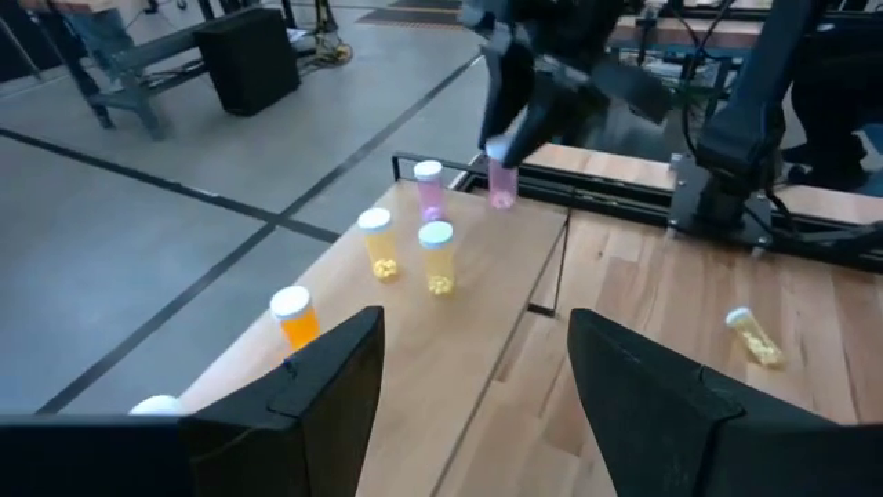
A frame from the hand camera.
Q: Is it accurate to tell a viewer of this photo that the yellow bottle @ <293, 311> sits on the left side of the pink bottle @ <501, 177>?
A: Yes.
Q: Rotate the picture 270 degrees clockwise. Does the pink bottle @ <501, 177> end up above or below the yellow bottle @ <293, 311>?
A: Above.
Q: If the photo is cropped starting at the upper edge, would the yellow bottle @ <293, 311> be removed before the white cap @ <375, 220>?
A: No.
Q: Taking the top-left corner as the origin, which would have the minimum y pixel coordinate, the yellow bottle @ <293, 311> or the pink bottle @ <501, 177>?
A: The pink bottle.
